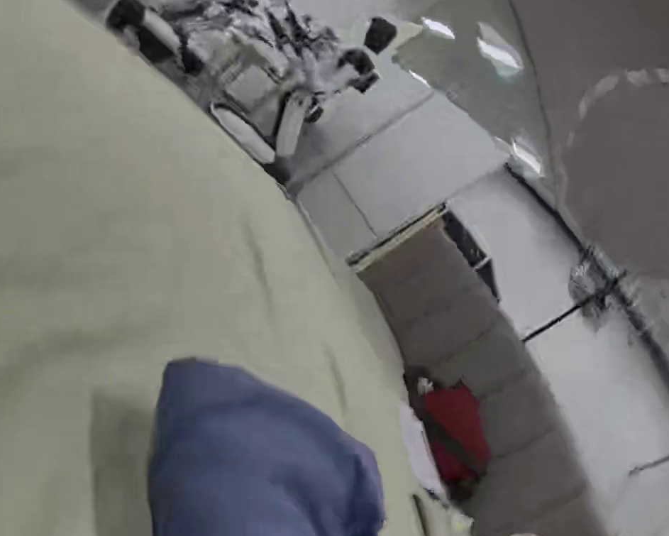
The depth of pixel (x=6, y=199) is 18.1 centimeters.
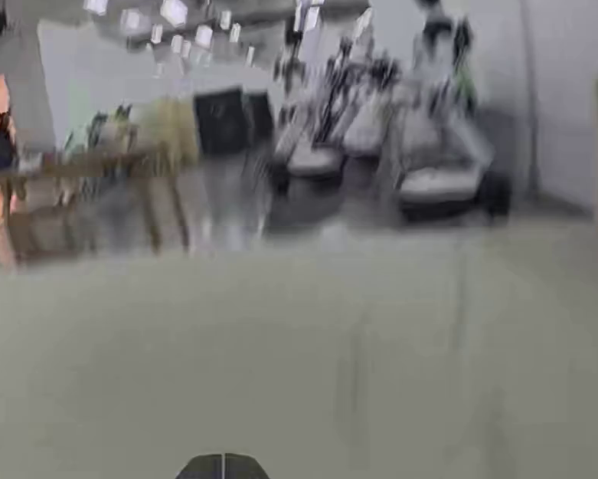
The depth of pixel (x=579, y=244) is 88.8 centimeters.
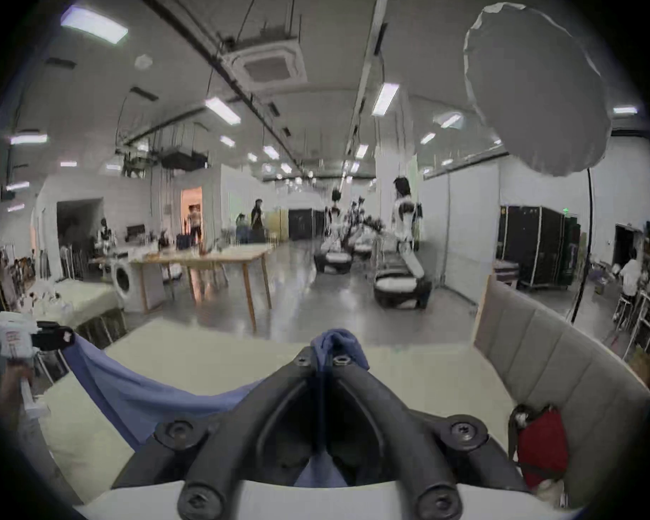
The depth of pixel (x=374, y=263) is 440.5 centimeters.
